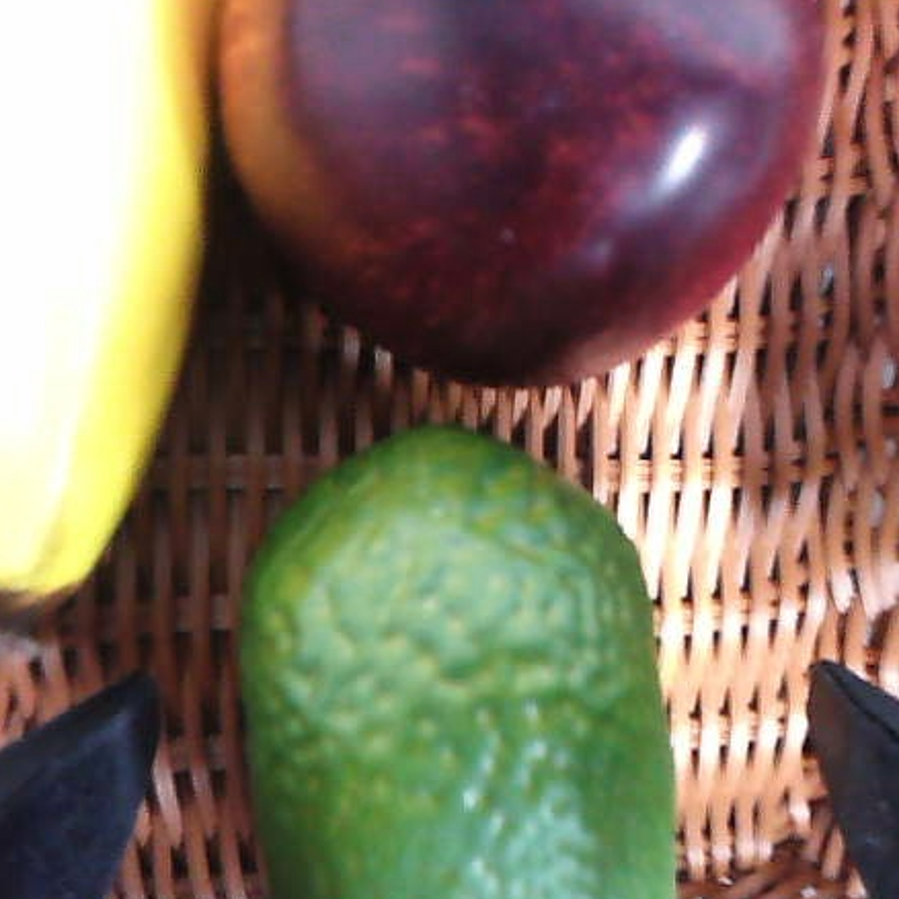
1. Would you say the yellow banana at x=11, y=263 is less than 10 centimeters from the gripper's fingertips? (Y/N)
Y
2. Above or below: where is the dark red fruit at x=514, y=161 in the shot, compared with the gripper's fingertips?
above
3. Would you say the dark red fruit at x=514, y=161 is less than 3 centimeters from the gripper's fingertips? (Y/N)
N
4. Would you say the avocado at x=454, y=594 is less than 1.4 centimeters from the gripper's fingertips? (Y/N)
N
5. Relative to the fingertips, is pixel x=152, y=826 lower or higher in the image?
lower
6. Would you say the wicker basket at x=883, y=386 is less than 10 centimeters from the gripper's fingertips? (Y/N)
Y
